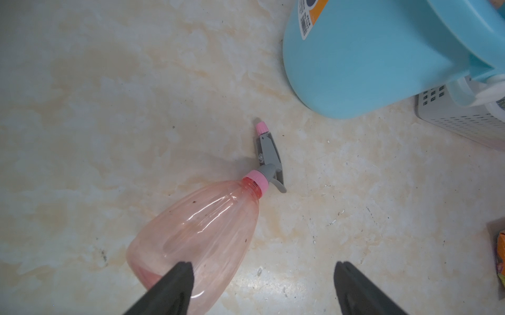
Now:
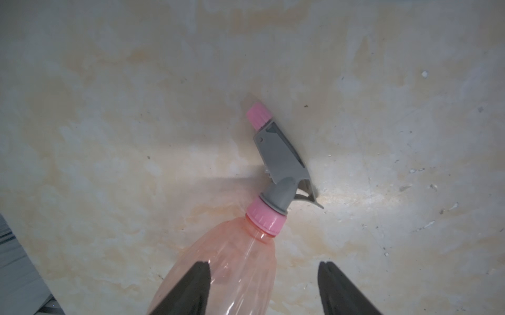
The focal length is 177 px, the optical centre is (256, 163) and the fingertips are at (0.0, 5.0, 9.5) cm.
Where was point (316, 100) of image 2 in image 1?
[288, 135]
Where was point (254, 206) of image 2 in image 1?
[252, 172]
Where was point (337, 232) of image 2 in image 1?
[288, 219]
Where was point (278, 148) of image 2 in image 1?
[270, 146]
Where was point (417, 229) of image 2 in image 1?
[329, 223]
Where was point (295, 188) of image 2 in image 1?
[274, 173]
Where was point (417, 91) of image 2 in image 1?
[326, 147]
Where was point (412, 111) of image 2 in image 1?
[324, 155]
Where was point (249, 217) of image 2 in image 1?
[248, 177]
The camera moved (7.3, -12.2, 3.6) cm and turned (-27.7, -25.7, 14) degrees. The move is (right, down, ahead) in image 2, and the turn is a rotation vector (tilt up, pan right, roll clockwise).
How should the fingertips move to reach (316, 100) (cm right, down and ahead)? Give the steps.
Same point in image 1: (288, 135)
Lens distortion: small
Corrected for the turn = (288, 135) rotated by (27.7, 25.7, -14) degrees = (383, -17)
Parallax in y = -17 - 100 = -117 px
Pixels from centre = -17 - 163 = -180 px
Depth = (focal length * move down - pixels from centre * move ahead) / parallax = (177 * (-12.2) - (-180) * 3.6) / (-117) = (-2159.4 - (-648)) / (-117) = -1511.4 / (-117) = 12.9 cm
Right of the camera: about 4.3 cm
Down from the camera: about -4.3 cm
From the fingertips = (right, down, depth) - fingertips = (4.3, -4.3, 12.9) - (0.0, 5.0, 9.5) = (4.3, -9.3, 3.4) cm
If I closed now, would that point be between the fingertips? no
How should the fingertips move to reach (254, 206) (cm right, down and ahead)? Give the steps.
Same point in image 1: (252, 172)
Lens distortion: small
Corrected for the turn = (252, 172) rotated by (27.7, 25.7, -14) degrees = (332, 66)
Parallax in y = 66 - 206 = -140 px
Pixels from centre = 66 - 163 = -97 px
Depth = (focal length * move down - pixels from centre * move ahead) / parallax = (177 * (-12.2) - (-97) * 3.6) / (-140) = (-2159.4 - (-349.2)) / (-140) = -1810.2 / (-140) = 12.9 cm
Right of the camera: about -0.1 cm
Down from the camera: about 2.9 cm
From the fingertips = (right, down, depth) - fingertips = (-0.1, 2.9, 12.9) - (0.0, 5.0, 9.5) = (-0.1, -2.1, 3.4) cm
If I closed now, would that point be between the fingertips? no
